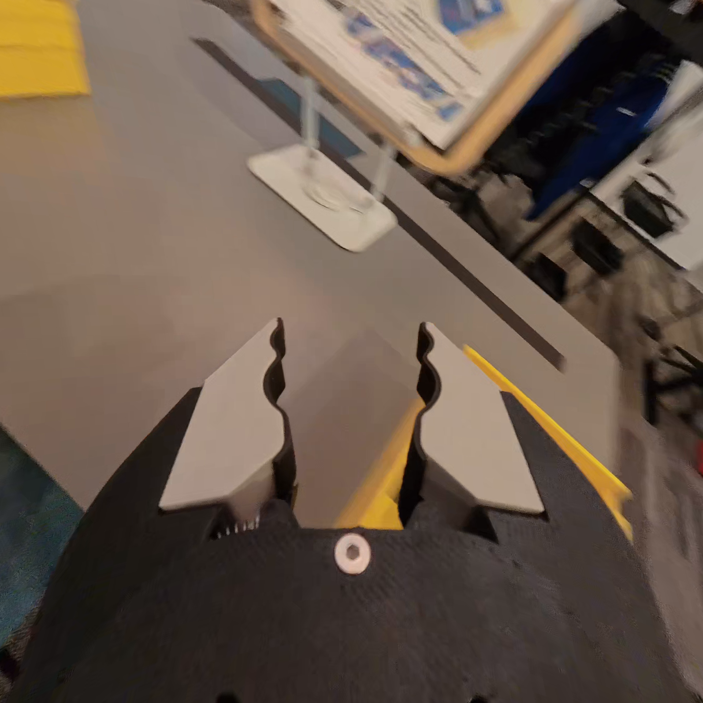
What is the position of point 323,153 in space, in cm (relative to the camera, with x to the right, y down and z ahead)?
(-5.5, -38.6, 57.5)

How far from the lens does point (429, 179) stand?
2204 mm

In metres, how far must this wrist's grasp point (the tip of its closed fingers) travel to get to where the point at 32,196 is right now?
0.413

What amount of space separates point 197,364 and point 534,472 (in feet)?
1.012

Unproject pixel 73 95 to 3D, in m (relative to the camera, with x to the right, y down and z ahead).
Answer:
(-0.383, -0.352, 0.406)

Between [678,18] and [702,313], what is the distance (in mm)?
3570

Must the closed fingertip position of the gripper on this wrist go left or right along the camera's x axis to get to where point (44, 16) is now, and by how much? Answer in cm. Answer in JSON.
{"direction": "left", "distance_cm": 34.9}

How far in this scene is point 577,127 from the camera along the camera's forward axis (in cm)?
138.4

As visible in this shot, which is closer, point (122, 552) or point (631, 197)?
point (122, 552)

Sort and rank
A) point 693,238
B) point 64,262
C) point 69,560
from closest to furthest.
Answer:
1. point 69,560
2. point 64,262
3. point 693,238

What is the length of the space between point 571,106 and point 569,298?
118.3cm

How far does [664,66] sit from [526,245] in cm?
85.4

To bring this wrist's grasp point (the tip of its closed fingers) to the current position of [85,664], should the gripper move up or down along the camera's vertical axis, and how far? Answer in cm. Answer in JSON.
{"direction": "down", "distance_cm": 5.6}

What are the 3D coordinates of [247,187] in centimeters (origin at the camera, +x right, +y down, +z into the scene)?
(-16.0, -25.2, 45.2)

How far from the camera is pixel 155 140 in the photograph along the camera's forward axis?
425mm

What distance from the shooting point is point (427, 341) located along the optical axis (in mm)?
119

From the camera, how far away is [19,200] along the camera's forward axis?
1.022ft

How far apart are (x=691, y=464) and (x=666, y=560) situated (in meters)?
0.780

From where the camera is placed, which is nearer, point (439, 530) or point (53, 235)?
point (439, 530)

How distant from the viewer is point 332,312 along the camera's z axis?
0.401m

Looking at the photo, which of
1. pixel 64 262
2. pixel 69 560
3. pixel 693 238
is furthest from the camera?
pixel 693 238

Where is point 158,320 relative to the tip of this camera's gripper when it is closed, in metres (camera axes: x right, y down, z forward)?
(-0.202, -0.018, 0.156)

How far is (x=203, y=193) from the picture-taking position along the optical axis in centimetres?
41.3

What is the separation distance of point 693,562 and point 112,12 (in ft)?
9.016

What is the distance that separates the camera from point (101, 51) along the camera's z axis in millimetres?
471

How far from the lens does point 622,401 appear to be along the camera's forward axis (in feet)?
5.951
